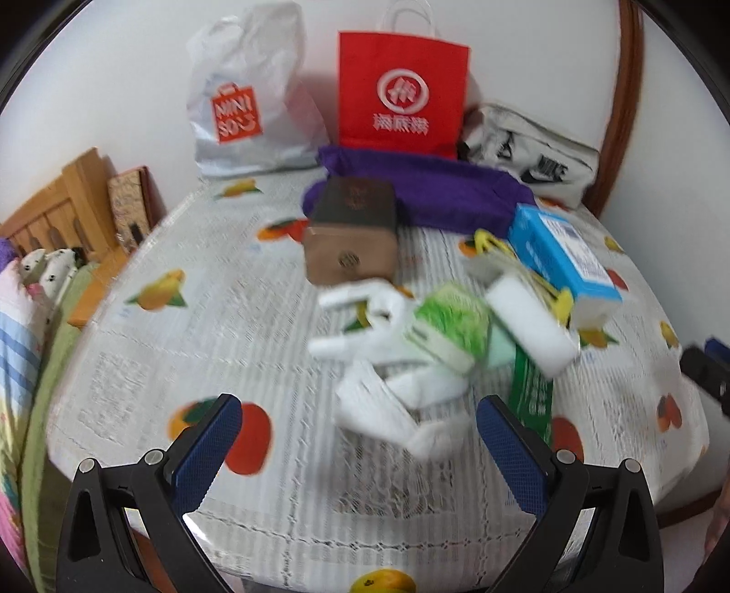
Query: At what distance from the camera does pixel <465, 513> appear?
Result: Roughly 141 mm.
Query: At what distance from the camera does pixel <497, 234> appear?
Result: Roughly 332 mm.
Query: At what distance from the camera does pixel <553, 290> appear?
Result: Roughly 177 mm.
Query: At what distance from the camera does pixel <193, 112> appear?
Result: Roughly 332 mm.
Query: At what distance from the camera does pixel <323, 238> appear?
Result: Roughly 224 mm.
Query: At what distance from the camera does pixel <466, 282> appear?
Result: Roughly 281 mm.
